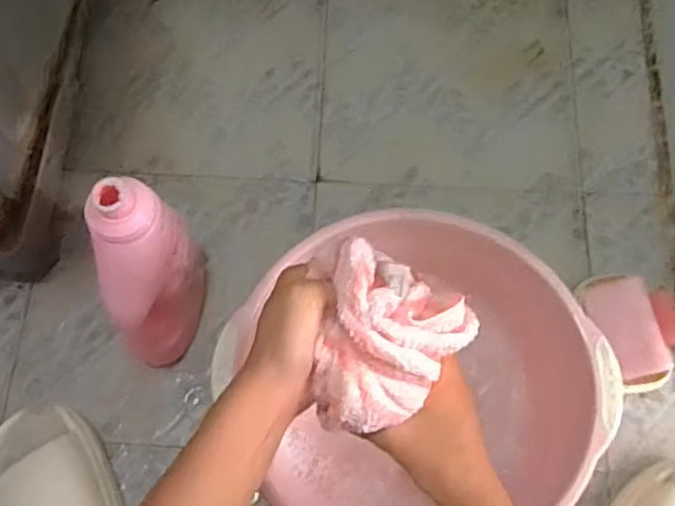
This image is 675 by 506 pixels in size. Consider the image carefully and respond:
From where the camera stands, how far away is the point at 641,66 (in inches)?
33.44

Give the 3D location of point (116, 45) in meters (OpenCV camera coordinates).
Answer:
(-0.273, -0.257, 0.839)

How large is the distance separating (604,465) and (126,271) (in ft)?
1.60

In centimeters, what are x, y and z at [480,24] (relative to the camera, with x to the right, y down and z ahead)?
(17.9, -28.6, 86.3)

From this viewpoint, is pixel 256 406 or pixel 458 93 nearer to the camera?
pixel 256 406

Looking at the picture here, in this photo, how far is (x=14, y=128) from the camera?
63.8 centimetres

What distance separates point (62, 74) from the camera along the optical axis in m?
0.73

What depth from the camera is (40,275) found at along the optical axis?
72.5 cm

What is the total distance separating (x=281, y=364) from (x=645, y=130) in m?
0.61

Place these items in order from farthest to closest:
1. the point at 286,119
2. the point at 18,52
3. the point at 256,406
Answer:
the point at 286,119 > the point at 18,52 > the point at 256,406

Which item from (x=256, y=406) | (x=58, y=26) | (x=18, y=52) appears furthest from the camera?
(x=58, y=26)

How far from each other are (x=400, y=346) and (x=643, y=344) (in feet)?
1.19

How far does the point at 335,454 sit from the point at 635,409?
0.31 metres

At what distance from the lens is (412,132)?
0.81 metres

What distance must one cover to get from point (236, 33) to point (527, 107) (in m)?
0.37

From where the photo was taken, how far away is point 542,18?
876 millimetres

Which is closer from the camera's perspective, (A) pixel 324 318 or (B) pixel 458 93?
(A) pixel 324 318

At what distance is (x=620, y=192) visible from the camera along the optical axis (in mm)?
797

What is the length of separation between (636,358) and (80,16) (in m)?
0.69

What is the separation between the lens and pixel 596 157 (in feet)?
2.66

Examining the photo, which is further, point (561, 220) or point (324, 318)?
point (561, 220)

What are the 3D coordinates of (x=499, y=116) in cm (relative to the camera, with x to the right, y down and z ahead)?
(19.3, -16.4, 82.5)

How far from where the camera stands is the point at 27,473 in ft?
1.98
